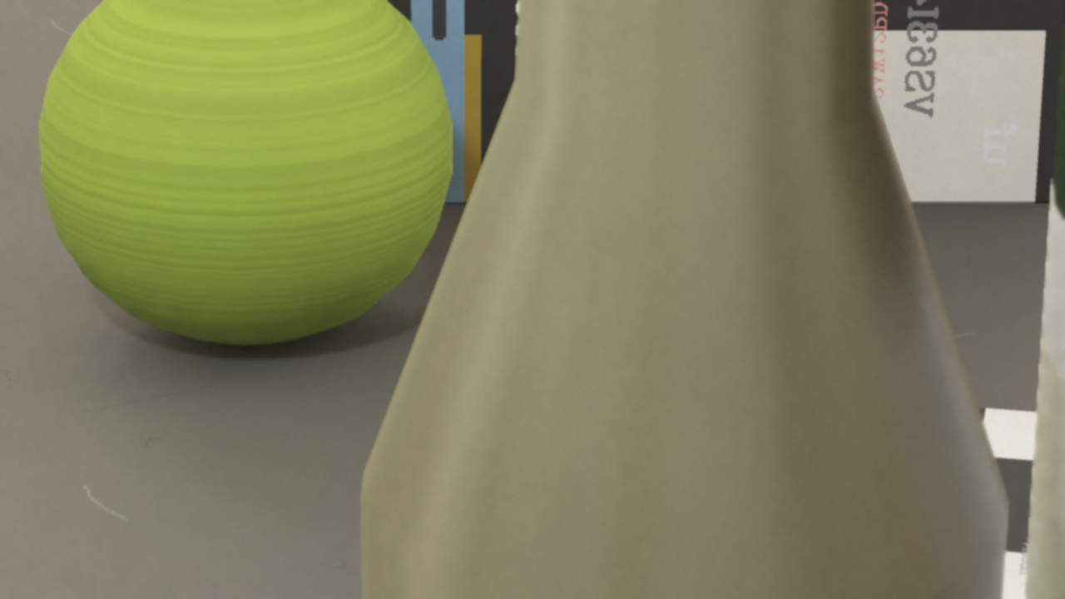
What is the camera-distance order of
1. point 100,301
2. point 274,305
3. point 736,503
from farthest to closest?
point 100,301 > point 274,305 > point 736,503

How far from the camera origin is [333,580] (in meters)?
0.62

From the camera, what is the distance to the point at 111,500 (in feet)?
2.15

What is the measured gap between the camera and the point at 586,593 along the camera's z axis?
302mm

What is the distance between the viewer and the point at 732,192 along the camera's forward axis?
0.30 meters

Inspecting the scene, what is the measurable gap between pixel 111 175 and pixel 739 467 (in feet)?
1.32

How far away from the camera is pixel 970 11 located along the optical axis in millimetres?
790

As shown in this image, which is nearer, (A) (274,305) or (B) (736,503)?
(B) (736,503)

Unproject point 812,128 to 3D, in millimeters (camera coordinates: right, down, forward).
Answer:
(24, -15, 302)

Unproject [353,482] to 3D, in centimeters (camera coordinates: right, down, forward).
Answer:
(-3.4, 3.4, 66.2)

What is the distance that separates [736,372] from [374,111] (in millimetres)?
396

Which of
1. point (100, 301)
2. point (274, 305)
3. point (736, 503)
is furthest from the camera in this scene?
point (100, 301)

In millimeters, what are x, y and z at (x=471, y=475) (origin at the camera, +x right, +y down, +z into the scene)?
(-5, 15, 308)

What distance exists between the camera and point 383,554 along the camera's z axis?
0.32 m

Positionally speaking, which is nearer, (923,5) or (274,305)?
(274,305)

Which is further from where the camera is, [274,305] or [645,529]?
[274,305]

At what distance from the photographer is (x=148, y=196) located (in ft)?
2.25

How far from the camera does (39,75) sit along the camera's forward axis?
892 millimetres

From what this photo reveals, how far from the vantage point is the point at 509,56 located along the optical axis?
79.2 cm

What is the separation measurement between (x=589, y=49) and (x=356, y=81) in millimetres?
392

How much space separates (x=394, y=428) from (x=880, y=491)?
46 millimetres

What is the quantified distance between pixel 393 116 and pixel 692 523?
399 mm
